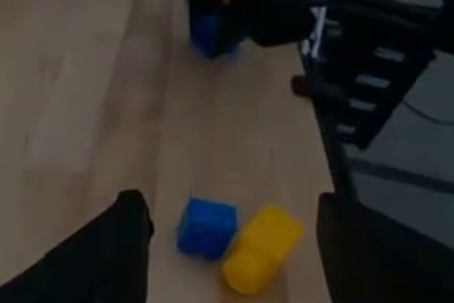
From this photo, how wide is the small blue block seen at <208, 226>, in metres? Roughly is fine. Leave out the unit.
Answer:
0.04
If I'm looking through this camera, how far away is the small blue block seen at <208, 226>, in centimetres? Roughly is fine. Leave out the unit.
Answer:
32
